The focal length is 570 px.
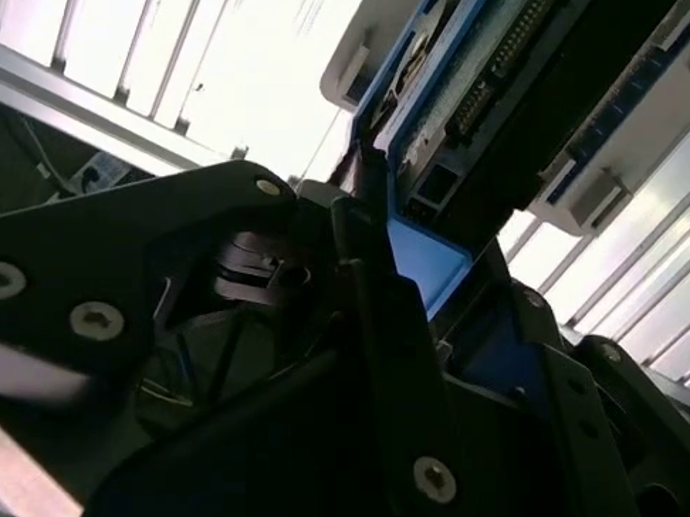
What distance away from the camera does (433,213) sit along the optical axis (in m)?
0.122

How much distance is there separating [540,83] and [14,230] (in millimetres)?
90

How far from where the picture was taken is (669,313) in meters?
0.419

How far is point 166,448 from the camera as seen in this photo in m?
0.064

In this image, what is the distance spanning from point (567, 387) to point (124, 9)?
0.336 metres

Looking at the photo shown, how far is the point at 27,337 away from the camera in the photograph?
63mm

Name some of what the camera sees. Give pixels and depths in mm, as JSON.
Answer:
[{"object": "blue handle", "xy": [425, 264], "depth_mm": 123}]

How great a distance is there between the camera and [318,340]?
0.302ft

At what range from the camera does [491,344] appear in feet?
0.385

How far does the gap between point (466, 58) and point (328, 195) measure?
1.71 inches

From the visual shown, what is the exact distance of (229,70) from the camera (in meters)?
0.346

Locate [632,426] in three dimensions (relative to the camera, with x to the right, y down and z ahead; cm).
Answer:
(5.3, 3.1, 10.1)

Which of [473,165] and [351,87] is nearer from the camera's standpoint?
[473,165]

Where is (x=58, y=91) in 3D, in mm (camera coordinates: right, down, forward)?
(-179, -105, 359)

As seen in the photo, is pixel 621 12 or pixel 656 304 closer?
pixel 621 12

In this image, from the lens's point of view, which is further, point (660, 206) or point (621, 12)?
point (660, 206)

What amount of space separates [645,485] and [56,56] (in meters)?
0.380

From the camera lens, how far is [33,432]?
0.210 ft
